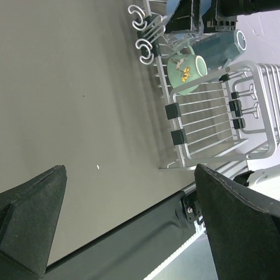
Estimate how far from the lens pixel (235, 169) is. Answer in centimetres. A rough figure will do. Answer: 79
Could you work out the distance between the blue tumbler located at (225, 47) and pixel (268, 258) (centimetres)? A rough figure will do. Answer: 56
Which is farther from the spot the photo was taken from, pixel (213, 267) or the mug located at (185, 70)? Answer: pixel (213, 267)
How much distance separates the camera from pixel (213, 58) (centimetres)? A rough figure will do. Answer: 57
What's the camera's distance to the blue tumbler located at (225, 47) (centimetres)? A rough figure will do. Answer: 55
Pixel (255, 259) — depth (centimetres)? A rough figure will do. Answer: 8
